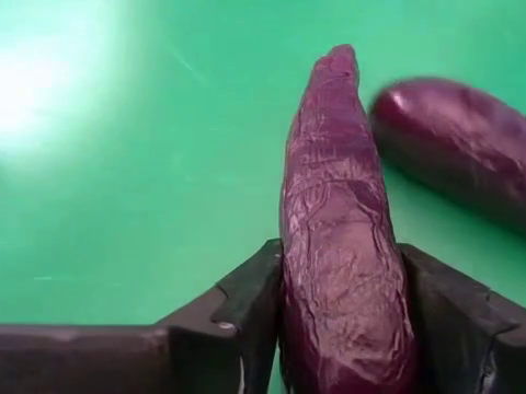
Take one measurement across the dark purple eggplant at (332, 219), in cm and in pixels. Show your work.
Physical size ≈ 2.9 cm
Opposite edges: (281, 219), (389, 219)
Size in the image = 389 - 281 = 108 px
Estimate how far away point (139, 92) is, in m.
0.210
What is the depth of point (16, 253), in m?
0.159
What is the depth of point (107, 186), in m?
0.176
